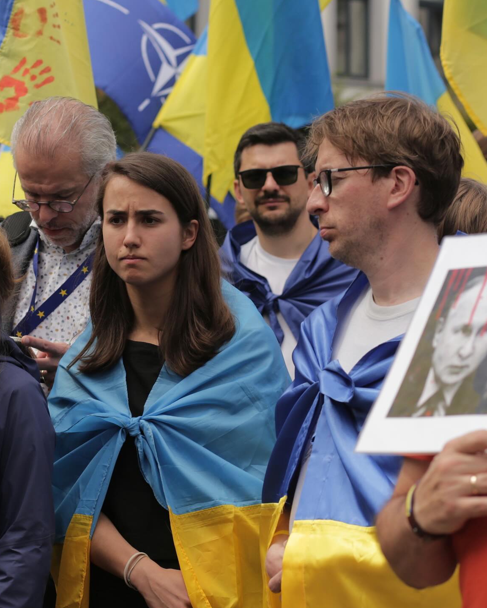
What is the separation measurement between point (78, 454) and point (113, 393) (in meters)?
0.21

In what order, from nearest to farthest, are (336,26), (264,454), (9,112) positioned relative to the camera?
(264,454), (9,112), (336,26)

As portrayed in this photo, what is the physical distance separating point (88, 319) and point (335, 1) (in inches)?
982

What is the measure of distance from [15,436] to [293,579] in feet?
2.87

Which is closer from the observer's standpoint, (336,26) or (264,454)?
(264,454)

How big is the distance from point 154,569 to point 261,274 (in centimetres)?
213

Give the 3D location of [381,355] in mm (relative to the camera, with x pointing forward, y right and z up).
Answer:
(2608, 339, -127)

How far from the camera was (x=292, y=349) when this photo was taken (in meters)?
4.53

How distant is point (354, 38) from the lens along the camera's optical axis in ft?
91.4

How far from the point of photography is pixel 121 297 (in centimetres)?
346

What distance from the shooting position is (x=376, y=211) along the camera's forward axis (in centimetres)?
267

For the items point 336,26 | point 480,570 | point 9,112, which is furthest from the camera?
point 336,26

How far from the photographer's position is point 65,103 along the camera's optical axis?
387 cm

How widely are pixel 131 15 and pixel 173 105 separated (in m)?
0.70

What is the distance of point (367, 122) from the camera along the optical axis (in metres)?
2.72

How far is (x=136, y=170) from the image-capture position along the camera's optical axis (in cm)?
334

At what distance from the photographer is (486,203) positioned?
355 centimetres

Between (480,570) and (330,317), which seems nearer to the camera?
(480,570)

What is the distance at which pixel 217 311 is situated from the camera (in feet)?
11.0

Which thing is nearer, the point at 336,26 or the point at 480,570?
the point at 480,570

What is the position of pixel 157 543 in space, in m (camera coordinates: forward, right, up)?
(3.13, -0.26, -0.71)

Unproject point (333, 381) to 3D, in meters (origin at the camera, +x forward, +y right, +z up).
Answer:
(2.66, 0.22, -0.19)

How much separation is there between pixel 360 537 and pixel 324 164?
94 cm
